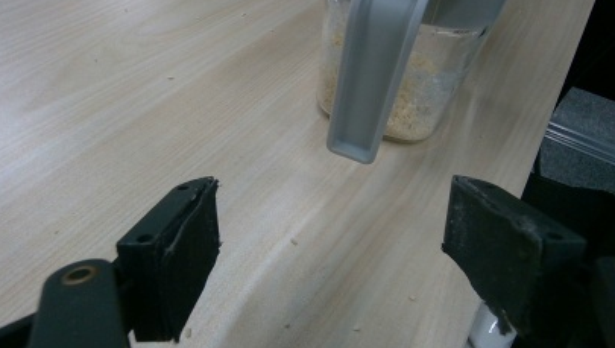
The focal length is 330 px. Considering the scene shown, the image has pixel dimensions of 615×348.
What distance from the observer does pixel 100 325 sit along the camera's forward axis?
4.8 centimetres

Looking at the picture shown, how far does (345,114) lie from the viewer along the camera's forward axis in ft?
0.430

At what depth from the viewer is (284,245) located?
0.143 metres

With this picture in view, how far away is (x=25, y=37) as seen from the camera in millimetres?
221

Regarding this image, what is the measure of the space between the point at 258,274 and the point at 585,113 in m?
1.504

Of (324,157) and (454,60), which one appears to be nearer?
(454,60)

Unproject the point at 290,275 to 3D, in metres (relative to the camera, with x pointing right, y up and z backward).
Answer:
(-0.007, -0.042, -0.136)

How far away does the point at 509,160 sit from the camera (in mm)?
180

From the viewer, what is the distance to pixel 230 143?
176mm

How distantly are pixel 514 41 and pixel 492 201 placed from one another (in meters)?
0.235

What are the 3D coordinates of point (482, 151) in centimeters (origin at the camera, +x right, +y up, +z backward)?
(9.7, 1.3, -18.3)

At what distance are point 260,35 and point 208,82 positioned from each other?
6.2 cm

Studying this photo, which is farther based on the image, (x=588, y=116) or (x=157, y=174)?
(x=588, y=116)

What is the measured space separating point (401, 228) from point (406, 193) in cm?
2.0

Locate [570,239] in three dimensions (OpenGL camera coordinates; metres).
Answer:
(0.051, -0.013, -0.064)

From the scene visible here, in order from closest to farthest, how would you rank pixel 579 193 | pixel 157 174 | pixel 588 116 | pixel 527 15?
pixel 157 174
pixel 527 15
pixel 579 193
pixel 588 116

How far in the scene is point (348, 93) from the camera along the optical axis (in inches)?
4.91

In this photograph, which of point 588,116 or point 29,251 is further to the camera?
point 588,116

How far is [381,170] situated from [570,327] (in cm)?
11.1

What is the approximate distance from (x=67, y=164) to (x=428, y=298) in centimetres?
17.9

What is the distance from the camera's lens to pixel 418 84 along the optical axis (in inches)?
5.80

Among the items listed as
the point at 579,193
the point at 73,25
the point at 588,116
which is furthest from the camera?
the point at 588,116

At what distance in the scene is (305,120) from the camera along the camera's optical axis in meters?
0.189
